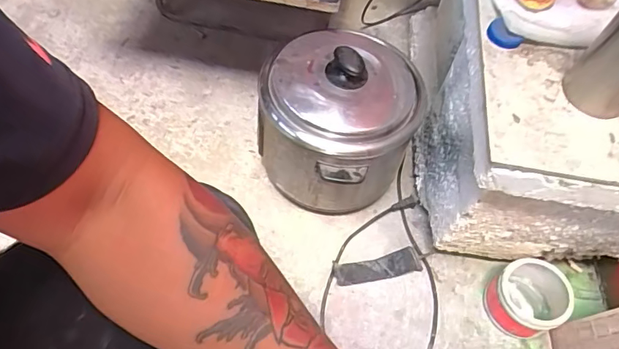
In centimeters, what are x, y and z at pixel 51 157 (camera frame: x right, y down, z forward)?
(-11.7, -0.8, 21.2)

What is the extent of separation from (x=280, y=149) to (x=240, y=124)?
0.794 ft

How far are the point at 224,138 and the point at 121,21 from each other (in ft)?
1.276

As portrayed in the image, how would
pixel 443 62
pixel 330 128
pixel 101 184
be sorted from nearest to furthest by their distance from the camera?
pixel 101 184 → pixel 330 128 → pixel 443 62

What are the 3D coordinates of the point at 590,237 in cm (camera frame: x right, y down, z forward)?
(39.3, 8.7, 65.2)

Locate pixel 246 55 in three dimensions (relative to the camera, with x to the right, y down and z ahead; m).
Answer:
(-0.145, -0.272, 1.069)

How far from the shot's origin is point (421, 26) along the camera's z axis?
1025mm

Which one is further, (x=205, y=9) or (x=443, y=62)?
(x=205, y=9)

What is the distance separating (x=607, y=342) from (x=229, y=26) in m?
0.907

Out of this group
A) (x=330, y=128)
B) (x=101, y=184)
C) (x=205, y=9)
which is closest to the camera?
(x=101, y=184)

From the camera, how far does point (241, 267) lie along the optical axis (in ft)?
0.859

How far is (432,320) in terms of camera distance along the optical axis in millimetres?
734

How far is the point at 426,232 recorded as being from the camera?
0.811 metres

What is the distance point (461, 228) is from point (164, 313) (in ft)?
1.667

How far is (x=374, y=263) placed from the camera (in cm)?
76.9

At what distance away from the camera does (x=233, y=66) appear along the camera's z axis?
1.017m

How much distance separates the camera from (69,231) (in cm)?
24.6

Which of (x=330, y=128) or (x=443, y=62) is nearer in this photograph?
(x=330, y=128)

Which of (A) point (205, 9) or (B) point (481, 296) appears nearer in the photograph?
(B) point (481, 296)

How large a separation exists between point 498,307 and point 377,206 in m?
0.250

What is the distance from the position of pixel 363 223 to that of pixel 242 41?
1.695ft

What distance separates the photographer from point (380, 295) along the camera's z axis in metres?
0.749

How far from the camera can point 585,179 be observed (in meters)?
0.500
